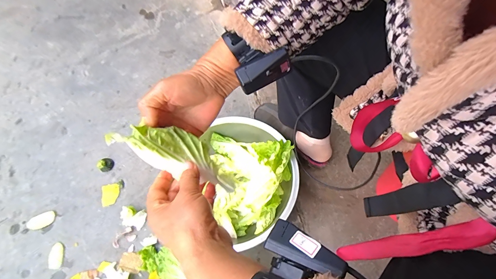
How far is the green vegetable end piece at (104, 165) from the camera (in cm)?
76.9
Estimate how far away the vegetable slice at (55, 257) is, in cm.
67.2
